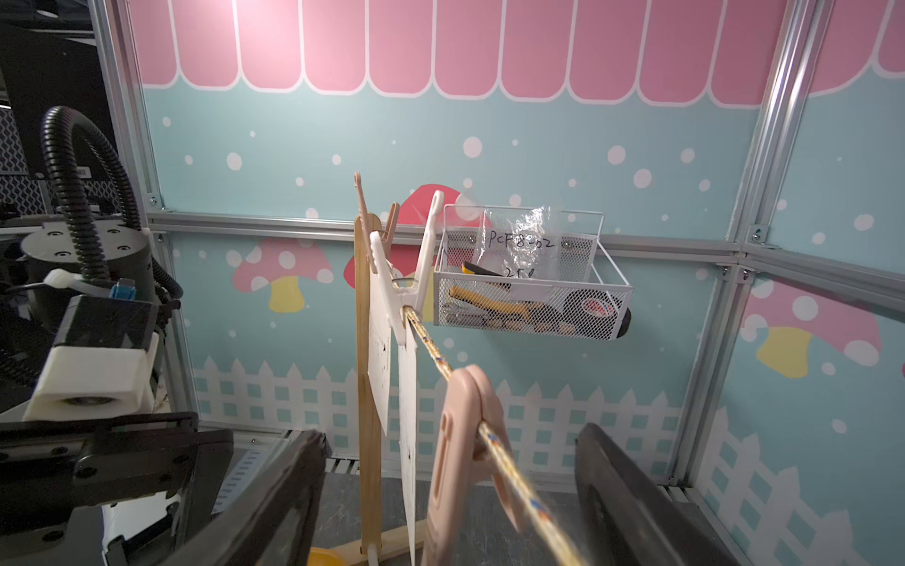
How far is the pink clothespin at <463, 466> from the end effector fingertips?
0.8 centimeters
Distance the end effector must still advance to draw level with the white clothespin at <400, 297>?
8.2 centimeters
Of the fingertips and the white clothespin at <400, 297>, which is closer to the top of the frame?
the white clothespin at <400, 297>
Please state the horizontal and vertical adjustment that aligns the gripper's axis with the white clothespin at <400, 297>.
left by 2.5 centimeters; up by 0.3 centimeters
